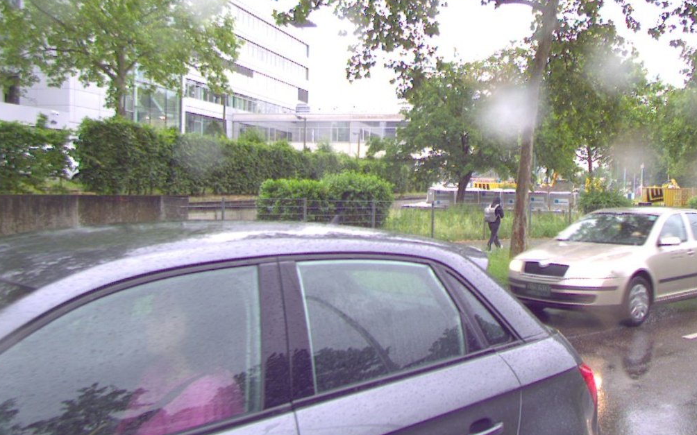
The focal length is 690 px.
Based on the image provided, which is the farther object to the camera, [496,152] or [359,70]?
[496,152]

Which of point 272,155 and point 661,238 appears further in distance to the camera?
point 272,155

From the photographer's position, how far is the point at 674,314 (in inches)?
352

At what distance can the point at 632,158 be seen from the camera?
160 feet

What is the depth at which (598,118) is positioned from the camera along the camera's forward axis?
15.3 metres

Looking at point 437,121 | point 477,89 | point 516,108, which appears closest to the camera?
point 516,108

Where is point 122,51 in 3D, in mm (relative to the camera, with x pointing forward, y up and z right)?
(31485, 7183, -10051)

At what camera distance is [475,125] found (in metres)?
33.7

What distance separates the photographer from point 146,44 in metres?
26.8

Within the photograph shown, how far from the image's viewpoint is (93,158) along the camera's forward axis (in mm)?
17611

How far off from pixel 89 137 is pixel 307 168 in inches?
539

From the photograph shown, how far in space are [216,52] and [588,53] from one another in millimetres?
19566

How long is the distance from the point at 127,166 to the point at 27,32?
13364mm

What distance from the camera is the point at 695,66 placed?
2306 centimetres

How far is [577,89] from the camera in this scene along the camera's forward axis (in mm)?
15166

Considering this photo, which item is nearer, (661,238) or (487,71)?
(661,238)

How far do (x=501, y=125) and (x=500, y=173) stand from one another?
85.5 inches

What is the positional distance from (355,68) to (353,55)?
0.46 metres

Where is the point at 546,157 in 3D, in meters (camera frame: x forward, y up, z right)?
(34.83, 3.02, 10.24)

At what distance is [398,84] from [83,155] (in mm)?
8101

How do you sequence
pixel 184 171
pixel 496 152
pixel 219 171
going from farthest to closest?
pixel 496 152 → pixel 219 171 → pixel 184 171

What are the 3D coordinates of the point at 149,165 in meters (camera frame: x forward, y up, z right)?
(19.27, 1.38, -5.40)

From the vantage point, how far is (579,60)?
661 inches
